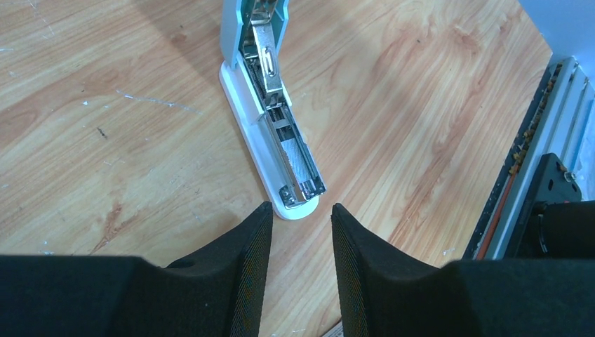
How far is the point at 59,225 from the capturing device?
0.137 metres

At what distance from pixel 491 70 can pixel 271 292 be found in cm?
33.2

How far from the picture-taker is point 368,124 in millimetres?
234

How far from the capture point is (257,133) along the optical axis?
0.178 meters

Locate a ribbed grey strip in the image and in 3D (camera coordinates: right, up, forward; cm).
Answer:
(298, 163), at (-0.2, 0.5, 17.0)

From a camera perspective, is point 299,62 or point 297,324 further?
point 299,62

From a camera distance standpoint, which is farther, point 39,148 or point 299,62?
point 299,62

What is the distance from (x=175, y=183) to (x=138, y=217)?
24 millimetres

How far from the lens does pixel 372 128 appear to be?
9.26 inches

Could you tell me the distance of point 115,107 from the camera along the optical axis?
157mm

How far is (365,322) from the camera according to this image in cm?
6.6

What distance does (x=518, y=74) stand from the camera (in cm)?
35.9

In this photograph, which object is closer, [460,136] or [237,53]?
[237,53]

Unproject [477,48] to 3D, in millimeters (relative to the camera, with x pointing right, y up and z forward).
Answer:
(192, 135, 329)

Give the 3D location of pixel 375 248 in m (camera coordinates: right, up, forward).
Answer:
(0.022, -0.023, 0.091)

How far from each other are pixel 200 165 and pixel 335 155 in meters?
0.092

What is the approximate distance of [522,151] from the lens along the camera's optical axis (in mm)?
347

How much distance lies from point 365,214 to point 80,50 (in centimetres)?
19.4
